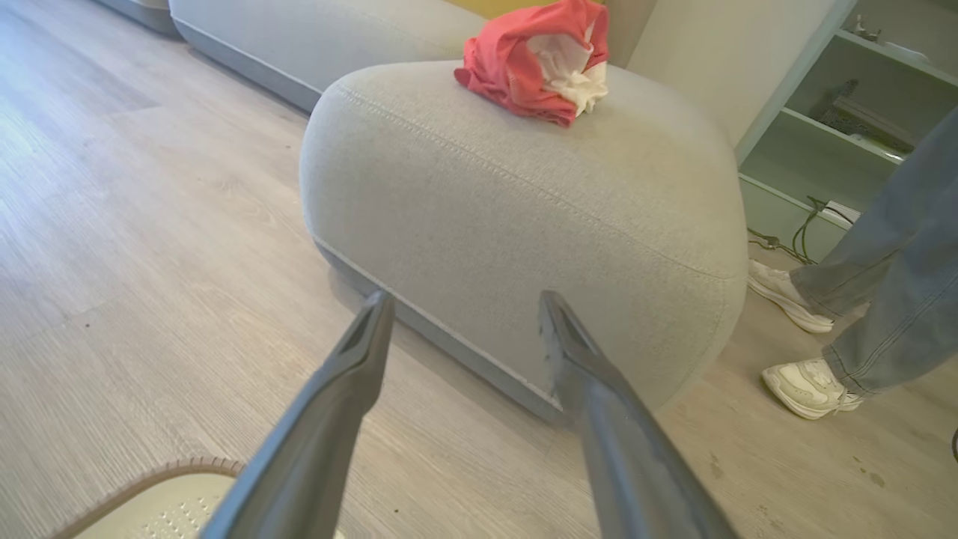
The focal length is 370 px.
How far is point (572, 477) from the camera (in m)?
0.501
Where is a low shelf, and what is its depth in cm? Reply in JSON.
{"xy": [846, 142], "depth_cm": 120.3}
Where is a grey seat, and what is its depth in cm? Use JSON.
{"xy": [524, 218], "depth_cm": 37.1}
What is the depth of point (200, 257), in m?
0.617
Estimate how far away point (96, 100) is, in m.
0.893
